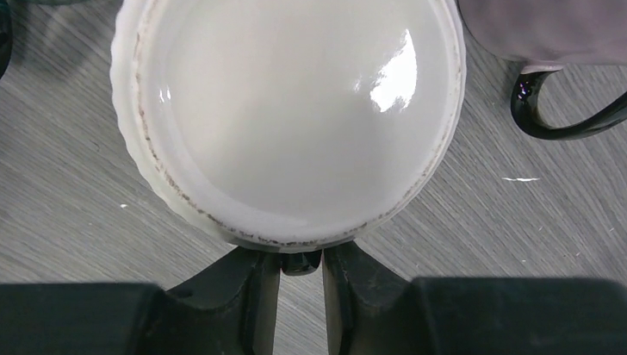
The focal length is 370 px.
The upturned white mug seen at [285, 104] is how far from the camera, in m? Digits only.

0.101

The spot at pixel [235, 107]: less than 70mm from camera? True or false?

false

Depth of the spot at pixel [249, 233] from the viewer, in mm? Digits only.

106

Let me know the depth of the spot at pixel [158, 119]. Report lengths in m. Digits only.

0.095

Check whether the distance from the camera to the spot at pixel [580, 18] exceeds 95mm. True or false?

true

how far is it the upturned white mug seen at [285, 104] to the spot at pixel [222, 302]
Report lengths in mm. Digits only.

54

